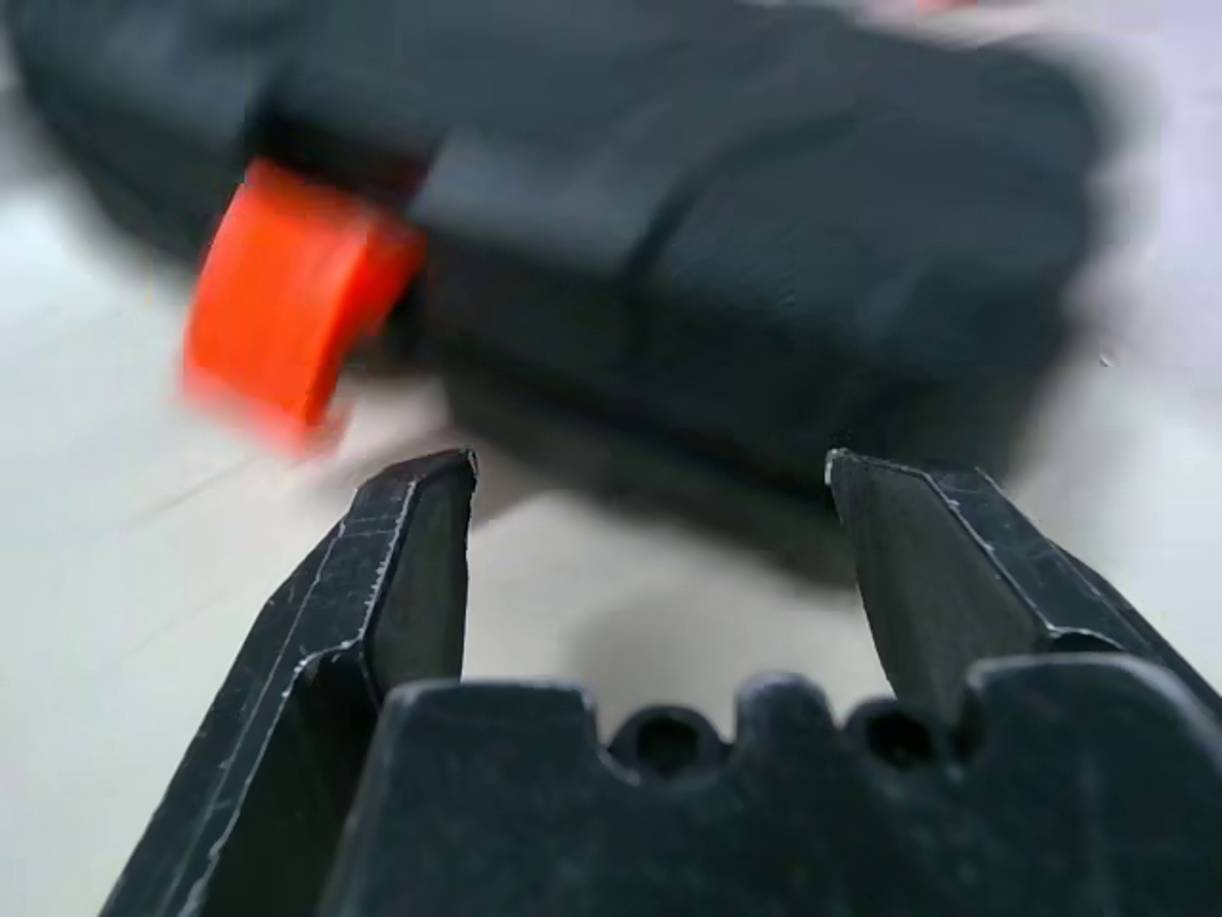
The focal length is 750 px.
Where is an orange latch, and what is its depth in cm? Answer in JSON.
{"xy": [308, 268], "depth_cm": 12.2}
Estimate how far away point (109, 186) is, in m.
0.172
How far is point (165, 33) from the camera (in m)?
0.145
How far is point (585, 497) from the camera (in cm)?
15.2
